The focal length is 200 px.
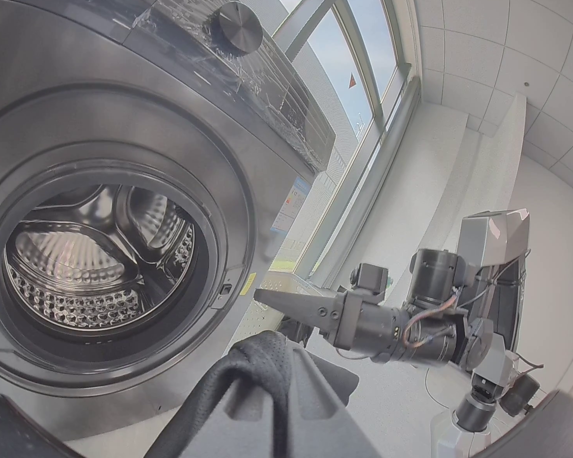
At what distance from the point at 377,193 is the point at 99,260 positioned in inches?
89.51

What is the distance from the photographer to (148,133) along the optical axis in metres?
0.16

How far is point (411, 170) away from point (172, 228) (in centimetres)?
235.6

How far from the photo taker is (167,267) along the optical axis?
0.53 m

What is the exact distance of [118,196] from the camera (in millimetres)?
377

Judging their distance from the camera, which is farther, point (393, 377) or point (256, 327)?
point (393, 377)

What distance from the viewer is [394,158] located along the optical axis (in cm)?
208.0

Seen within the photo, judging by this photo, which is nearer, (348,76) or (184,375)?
(184,375)

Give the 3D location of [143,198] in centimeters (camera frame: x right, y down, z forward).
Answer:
(-35.7, -7.9, 43.6)

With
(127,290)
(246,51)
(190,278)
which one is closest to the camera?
(246,51)

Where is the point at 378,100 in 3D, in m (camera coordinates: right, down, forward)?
(0.862, -1.188, 1.612)

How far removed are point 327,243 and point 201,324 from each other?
1850mm

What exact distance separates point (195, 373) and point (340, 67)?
1.75 meters

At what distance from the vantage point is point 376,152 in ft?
6.47

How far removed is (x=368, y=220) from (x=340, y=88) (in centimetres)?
139.8

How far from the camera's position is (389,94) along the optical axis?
5.815 feet

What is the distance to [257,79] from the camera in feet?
0.69

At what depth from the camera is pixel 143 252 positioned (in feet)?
1.61

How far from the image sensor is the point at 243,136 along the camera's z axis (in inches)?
9.62

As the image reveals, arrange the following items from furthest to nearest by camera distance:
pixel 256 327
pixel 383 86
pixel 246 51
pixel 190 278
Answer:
pixel 383 86 → pixel 256 327 → pixel 190 278 → pixel 246 51

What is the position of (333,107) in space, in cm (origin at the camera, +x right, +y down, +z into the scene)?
(34.0, -86.6, 130.2)

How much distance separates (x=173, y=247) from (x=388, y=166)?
2198 mm

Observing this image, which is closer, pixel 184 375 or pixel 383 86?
pixel 184 375
